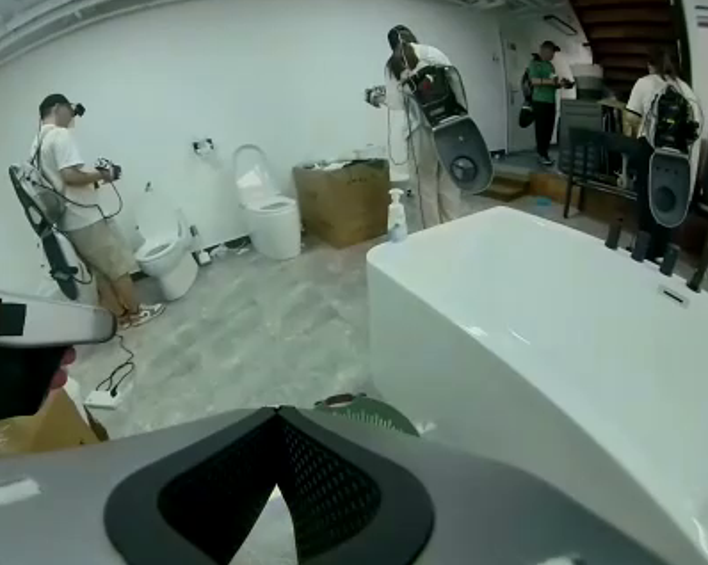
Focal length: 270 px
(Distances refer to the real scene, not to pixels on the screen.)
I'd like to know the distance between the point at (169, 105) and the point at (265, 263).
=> 1.63 m.
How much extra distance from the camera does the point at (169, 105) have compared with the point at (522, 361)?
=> 1.22 m.
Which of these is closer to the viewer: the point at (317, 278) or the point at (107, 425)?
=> The point at (107, 425).
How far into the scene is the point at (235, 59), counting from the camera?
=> 1.79 m.
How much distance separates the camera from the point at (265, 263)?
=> 2.12 m.
